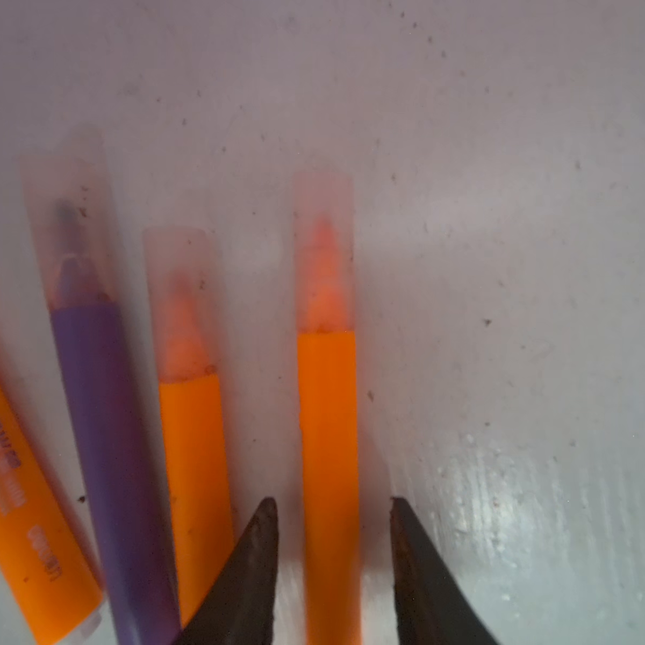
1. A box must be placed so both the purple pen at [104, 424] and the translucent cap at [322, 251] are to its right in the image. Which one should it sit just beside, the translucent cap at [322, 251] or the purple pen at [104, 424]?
The purple pen.
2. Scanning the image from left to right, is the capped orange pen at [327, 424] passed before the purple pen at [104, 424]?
No.
